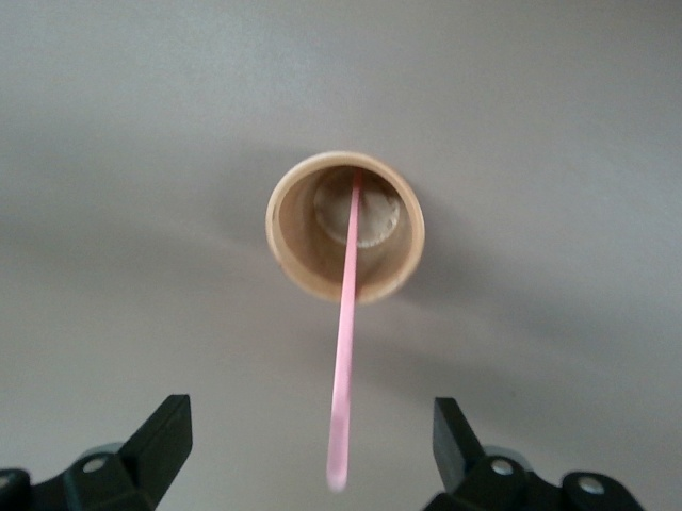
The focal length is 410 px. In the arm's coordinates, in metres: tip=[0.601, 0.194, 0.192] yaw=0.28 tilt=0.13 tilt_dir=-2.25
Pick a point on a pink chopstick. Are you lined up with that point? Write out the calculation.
Pink chopstick: pixel (339, 425)
Going straight down, the gripper lands at: (351, 286)
Offset right in the picture ≈ 0.008 m (measured in the arm's xy plane; from this camera angle, the point appears left of the landing spot)
Offset up in the picture ≈ -0.011 m
Picture right, in the arm's axes = (cos(yaw), sin(yaw)) = (cos(0.28), sin(0.28)) = (0.961, 0.276)
Picture up, in the arm's axes = (-sin(yaw), cos(yaw)) = (-0.276, 0.961)
Move = offset right × picture right + offset up × picture up = 0.008 × (0.961, 0.276) + (-0.011) × (-0.276, 0.961) = (0.011, -0.008) m
Target = tip + move = (0.601, 0.194) + (0.011, -0.008) = (0.612, 0.186) m
Distance to move = √(0.011² + (-0.008)²) = 0.014 m
Lined up (within 0.02 m)? 0.014 < 0.02, so yes
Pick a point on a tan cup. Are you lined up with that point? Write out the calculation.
Tan cup: pixel (306, 220)
Going straight down, the gripper lands at: (351, 286)
Offset right in the picture ≈ -0.026 m
Offset up in the picture ≈ 0.062 m
Picture right, in the arm's axes = (cos(yaw), sin(yaw)) = (cos(0.28), sin(0.28)) = (0.961, 0.276)
Picture up, in the arm's axes = (-sin(yaw), cos(yaw)) = (-0.276, 0.961)
Move = offset right × picture right + offset up × picture up = -0.026 × (0.961, 0.276) + 0.062 × (-0.276, 0.961) = (-0.042, 0.052) m
Target = tip + move = (0.601, 0.194) + (-0.042, 0.052) = (0.559, 0.246) m
Distance to move = √((-0.042)² + 0.052²) = 0.067 m
Lined up (within 0.02 m)? 0.067 ≥ 0.02, so no
